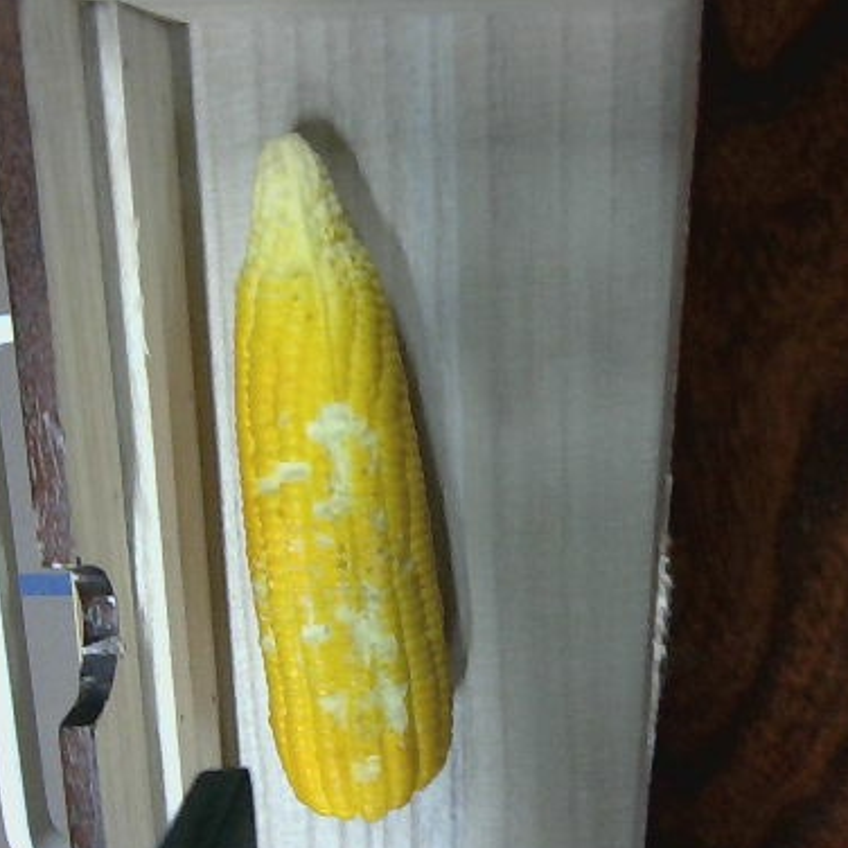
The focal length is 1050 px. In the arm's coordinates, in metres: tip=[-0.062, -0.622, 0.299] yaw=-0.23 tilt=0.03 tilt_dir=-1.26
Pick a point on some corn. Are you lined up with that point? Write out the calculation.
Corn: at (343, 546)
Spot straight below the gripper: (523, 543)
Gap right in the image ≈ -0.045 m
Gap up in the image ≈ 0.013 m
Image right, in the arm's axes = (cos(yaw), sin(yaw)) = (cos(-0.23), sin(-0.23)) = (0.974, -0.228)
Image up, in the arm's axes = (-sin(yaw), cos(yaw)) = (0.228, 0.974)
Move = gap right × image right + gap up × image up = -0.045 × (0.974, -0.228) + 0.013 × (0.228, 0.974) = (-0.041, 0.023) m
New position = tip + move = (-0.062, -0.622) + (-0.041, 0.023) = (-0.103, -0.599) m
Distance to move = √((-0.041)² + 0.023²) = 0.047 m
Lined up (within 0.02 m)? 0.047 ≥ 0.02, so no
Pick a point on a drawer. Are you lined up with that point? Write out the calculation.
Drawer: at (544, 319)
Spot straight below the gripper: (523, 543)
Gap right in the image ≈ 0.007 m
Gap up in the image ≈ 0.064 m
Image right, in the arm's axes = (cos(yaw), sin(yaw)) = (cos(-0.23), sin(-0.23)) = (0.974, -0.228)
Image up, in the arm's axes = (-sin(yaw), cos(yaw)) = (0.228, 0.974)
Move = gap right × image right + gap up × image up = 0.007 × (0.974, -0.228) + 0.064 × (0.228, 0.974) = (0.021, 0.061) m
New position = tip + move = (-0.062, -0.622) + (0.021, 0.061) = (-0.041, -0.561) m
Distance to move = √(0.021² + 0.061²) = 0.065 m
Lined up (within 0.02 m)? 0.065 ≥ 0.02, so no
